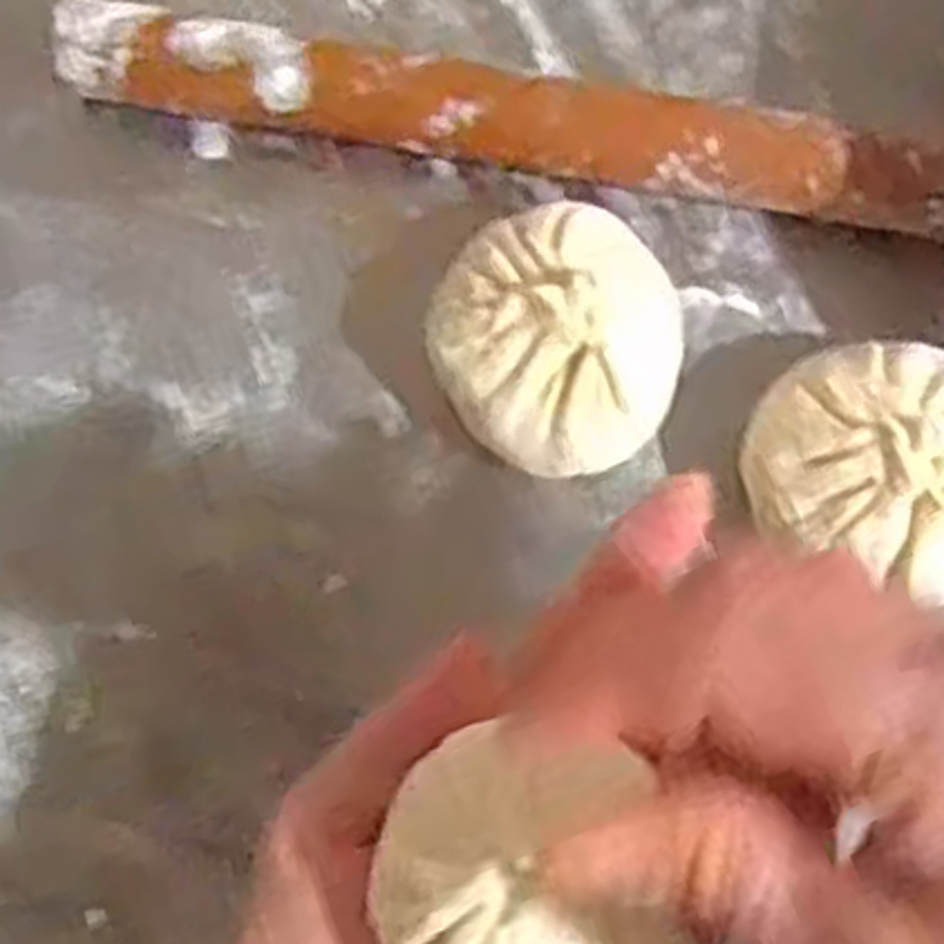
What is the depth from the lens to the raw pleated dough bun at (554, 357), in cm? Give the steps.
Edges: (553, 201), (553, 479)
True size across the line of sight ≈ 7.3 cm
Apparent size = 479 − 201 = 278 px
Focal length ≈ 1490 px
Depth = focal length × true size ÷ apparent size = 1490 × 7.3 ÷ 278 = 39.1 cm
